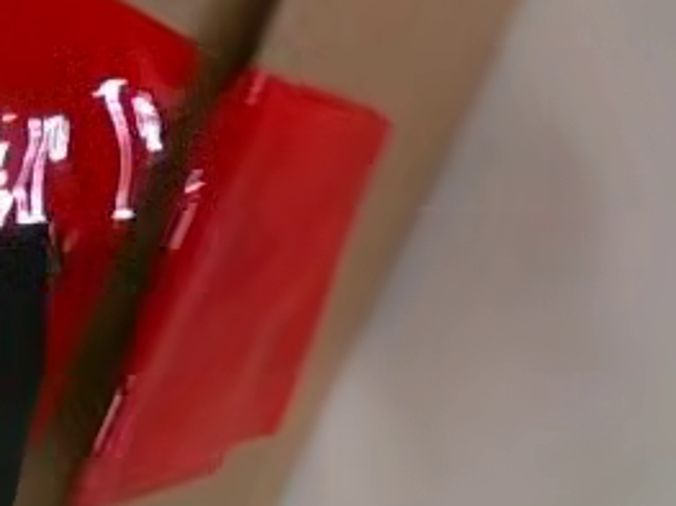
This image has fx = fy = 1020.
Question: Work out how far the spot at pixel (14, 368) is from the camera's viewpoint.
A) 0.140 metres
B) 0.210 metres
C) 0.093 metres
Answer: C

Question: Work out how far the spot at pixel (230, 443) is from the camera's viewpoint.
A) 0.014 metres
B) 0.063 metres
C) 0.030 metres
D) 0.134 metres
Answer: D

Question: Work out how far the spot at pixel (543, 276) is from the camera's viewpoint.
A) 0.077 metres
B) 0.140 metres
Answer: B

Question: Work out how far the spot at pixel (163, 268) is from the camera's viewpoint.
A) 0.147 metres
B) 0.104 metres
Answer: B

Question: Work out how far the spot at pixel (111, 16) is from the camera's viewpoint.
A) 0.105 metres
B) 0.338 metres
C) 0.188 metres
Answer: A

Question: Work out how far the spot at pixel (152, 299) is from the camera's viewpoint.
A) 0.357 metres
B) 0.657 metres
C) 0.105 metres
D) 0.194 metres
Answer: C

